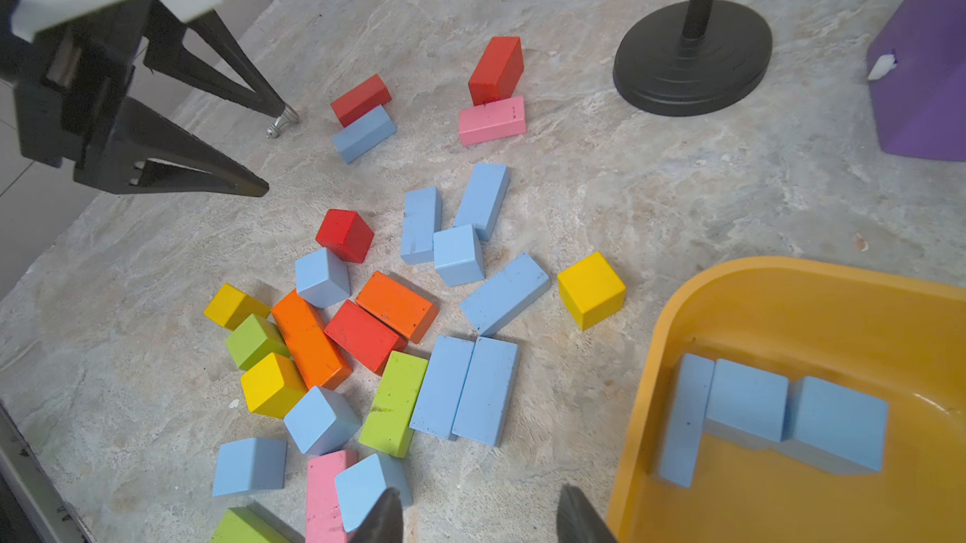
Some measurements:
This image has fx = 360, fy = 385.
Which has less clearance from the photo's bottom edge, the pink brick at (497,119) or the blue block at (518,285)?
the blue block

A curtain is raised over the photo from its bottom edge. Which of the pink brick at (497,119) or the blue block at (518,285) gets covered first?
the blue block

